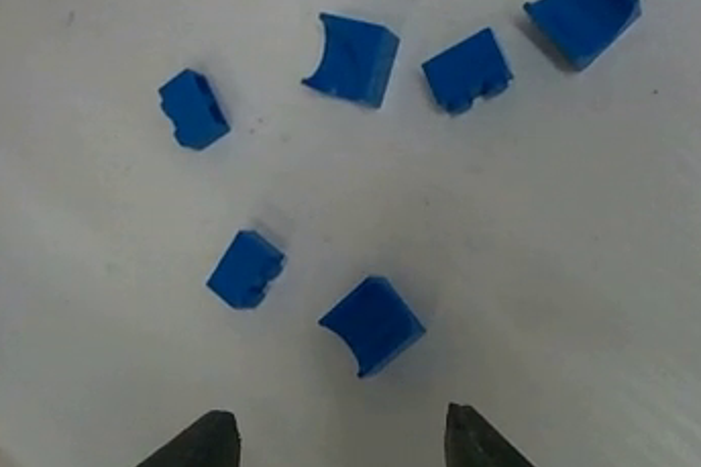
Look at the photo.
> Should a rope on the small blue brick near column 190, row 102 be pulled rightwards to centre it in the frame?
Yes
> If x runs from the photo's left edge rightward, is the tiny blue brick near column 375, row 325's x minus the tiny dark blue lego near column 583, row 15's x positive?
No
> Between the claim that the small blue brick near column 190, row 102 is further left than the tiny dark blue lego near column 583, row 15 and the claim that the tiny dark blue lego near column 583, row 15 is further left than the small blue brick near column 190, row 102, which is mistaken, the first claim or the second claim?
The second claim
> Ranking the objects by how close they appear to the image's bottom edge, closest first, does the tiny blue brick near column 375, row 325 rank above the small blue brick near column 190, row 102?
Yes
